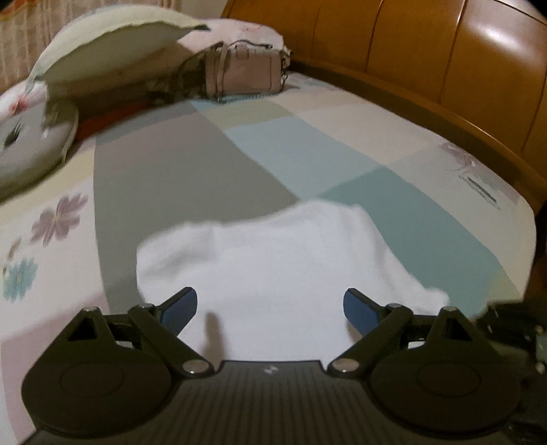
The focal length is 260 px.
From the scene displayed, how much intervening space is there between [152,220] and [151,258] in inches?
3.61

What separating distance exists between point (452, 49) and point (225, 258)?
70.4cm

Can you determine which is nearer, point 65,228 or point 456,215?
point 65,228

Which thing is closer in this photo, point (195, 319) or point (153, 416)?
point (153, 416)

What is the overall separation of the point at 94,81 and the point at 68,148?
0.670 ft

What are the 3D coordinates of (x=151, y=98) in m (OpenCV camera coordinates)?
(-0.297, -0.329, 0.521)

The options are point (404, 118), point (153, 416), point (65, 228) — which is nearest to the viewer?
point (153, 416)

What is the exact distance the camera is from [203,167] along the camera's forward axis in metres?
0.349

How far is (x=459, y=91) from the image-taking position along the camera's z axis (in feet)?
1.388

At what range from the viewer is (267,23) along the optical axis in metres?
0.889

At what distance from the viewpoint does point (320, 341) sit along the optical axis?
0.173 metres

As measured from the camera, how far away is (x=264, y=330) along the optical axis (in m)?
0.179

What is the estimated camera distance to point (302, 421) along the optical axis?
0.042 meters

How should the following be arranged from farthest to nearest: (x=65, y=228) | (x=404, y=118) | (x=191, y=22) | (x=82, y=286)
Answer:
(x=404, y=118) → (x=191, y=22) → (x=65, y=228) → (x=82, y=286)

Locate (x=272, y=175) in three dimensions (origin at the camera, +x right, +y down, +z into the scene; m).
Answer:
(0.001, -0.074, 0.337)

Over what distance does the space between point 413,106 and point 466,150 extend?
18.4 cm

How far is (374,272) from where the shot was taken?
0.658ft

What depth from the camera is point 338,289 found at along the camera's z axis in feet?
0.657

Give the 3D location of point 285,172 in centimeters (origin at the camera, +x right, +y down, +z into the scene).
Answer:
(1.9, -8.0, 34.3)

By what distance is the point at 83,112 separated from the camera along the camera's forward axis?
47.6cm

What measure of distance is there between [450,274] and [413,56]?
0.603 meters

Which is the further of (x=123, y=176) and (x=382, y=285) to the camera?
(x=123, y=176)

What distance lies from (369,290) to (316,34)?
3.042ft
